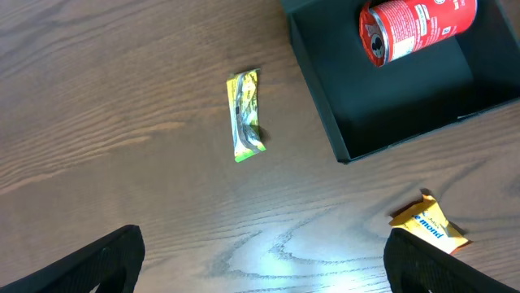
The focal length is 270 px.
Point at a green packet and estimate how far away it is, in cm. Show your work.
Location: (242, 81)
Endpoints: (242, 74), (249, 156)
Span in the image = sqrt((249 - 242)^2 + (156 - 74)^2) = 82 px
True span ≈ 11.3 cm
Depth = focal length * true span / span in the image = 270 * 11.3 / 82 = 37.2 cm
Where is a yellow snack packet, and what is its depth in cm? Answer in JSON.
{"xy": [421, 220], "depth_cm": 31.3}
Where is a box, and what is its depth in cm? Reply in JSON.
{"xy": [385, 104], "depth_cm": 34.7}
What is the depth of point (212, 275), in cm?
38.1
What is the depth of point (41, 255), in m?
0.431
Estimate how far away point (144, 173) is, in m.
0.405
